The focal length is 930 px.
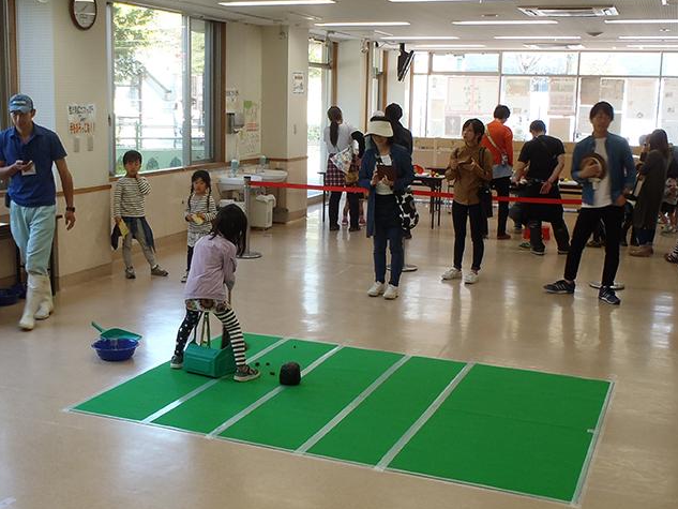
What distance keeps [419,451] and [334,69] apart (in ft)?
43.7

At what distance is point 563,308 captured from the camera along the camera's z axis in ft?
27.5

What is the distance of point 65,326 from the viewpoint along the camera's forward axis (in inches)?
287

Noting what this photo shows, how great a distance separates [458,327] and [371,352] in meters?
1.11

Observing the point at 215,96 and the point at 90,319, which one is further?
the point at 215,96

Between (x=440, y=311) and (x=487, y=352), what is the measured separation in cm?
127

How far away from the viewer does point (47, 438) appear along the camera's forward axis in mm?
4915

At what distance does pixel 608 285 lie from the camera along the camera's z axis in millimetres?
8600

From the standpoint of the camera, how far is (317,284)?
29.8 ft

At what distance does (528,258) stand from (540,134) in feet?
6.15

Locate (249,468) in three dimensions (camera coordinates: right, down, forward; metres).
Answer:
(-0.45, 1.07, 4.60)

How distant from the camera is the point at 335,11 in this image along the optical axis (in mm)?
11551

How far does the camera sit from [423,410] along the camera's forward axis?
5.55 meters

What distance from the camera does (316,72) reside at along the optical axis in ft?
55.2

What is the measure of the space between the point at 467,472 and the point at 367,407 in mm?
1053

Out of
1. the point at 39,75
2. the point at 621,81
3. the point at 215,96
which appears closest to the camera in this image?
the point at 39,75

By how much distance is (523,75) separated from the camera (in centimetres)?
1967

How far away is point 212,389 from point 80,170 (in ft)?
13.3

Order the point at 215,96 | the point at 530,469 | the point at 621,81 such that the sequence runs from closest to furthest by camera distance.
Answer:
1. the point at 530,469
2. the point at 215,96
3. the point at 621,81

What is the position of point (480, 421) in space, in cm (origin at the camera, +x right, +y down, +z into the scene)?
(82, 97, 539)

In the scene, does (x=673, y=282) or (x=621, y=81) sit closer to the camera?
(x=673, y=282)

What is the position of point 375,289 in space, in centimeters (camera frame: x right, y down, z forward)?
(33, 33, 859)

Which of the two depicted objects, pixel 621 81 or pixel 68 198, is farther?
pixel 621 81
